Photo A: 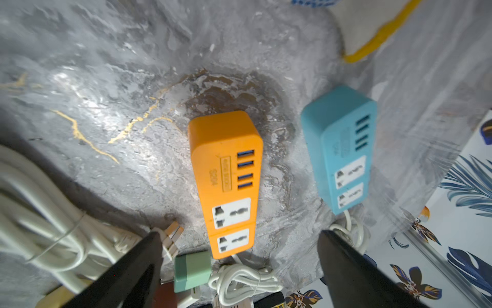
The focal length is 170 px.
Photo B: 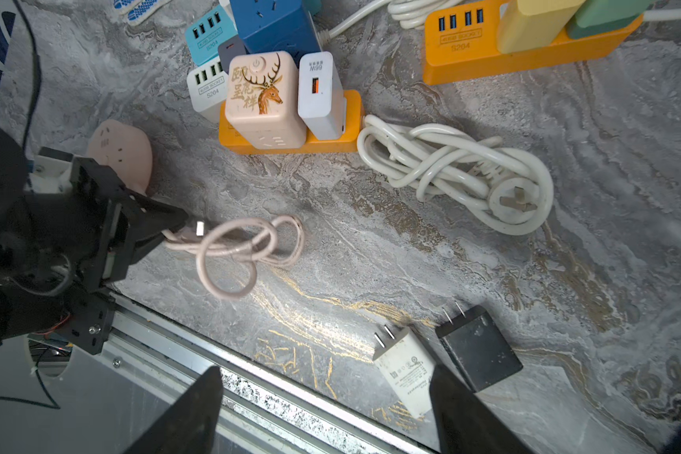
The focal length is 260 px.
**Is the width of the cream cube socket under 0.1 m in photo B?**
Yes.

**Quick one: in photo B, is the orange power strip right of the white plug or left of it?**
Right.

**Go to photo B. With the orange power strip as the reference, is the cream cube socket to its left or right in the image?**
Left.

